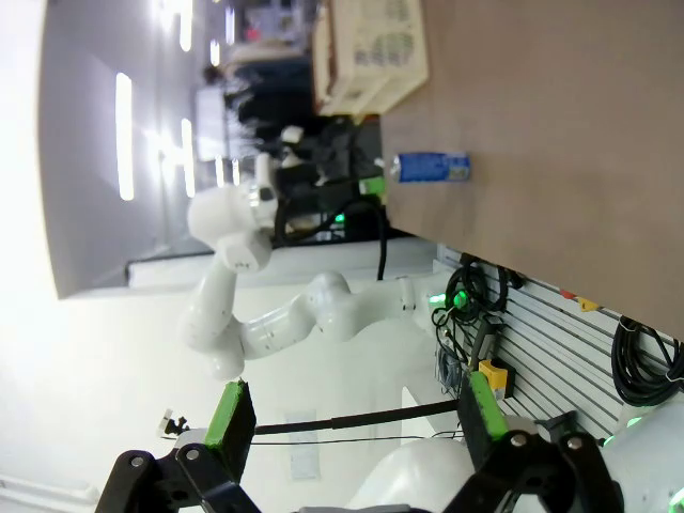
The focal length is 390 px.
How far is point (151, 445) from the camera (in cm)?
195.3
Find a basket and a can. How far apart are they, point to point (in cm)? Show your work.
Basket: at (374, 48), depth: about 69.4 cm
Can: at (430, 167), depth: about 60.7 cm
Gap across the image: about 28.5 cm
Depth gap = 69.4 - 60.7 = 8.7 cm
Straight-line distance = sqrt(gap across the image^2 + depth gap^2) = sqrt(28.5^2 + 8.7^2) = 29.8 cm
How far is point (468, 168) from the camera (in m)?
0.620
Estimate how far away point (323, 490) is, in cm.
203.0
